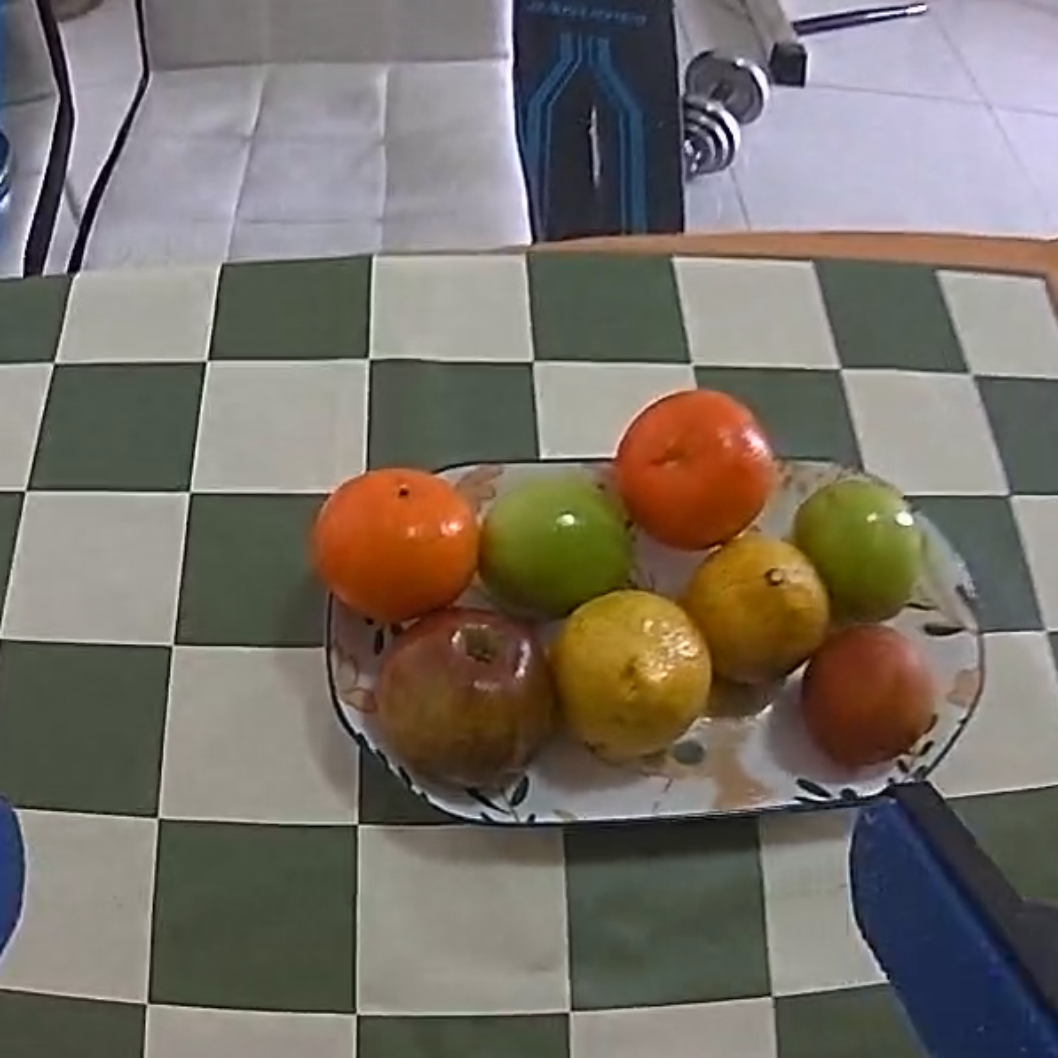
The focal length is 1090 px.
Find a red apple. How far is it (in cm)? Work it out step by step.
Location: (465, 693)
Edge pixels: (406, 630), (524, 765)
Size in the image = sqrt((524 - 406)^2 + (765 - 630)^2) = 179 px
Physical size: about 6.4 cm
Depth = focal length * physical size / size in the image = 1090 * 6.4 / 179 = 39.0 cm
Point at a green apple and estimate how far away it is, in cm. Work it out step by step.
Location: (554, 547)
Edge pixels: (481, 572), (621, 511)
Size in the image = sqrt((621 - 481)^2 + (572 - 511)^2) = 153 px
Physical size: about 6.0 cm
Depth = focal length * physical size / size in the image = 1090 * 6.0 / 153 = 42.7 cm
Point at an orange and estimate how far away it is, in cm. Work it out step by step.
Location: (400, 538)
Edge pixels: (309, 547), (478, 547)
Size in the image = 478 - 309 = 169 px
Physical size: about 6.3 cm
Depth = focal length * physical size / size in the image = 1090 * 6.3 / 169 = 40.6 cm
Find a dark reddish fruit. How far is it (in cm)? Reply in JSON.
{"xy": [863, 693], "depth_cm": 37.9}
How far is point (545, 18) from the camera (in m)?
1.587
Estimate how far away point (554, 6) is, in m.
1.597
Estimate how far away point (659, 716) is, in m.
0.375
